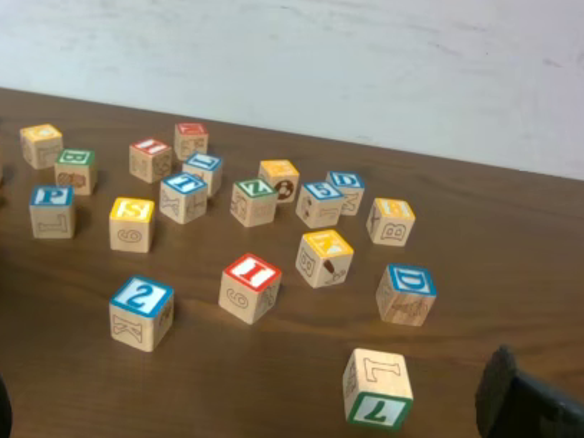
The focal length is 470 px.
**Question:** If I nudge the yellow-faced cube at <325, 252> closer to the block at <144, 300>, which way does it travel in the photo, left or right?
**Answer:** Left.

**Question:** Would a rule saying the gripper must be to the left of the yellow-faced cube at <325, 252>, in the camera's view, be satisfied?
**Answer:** Yes.

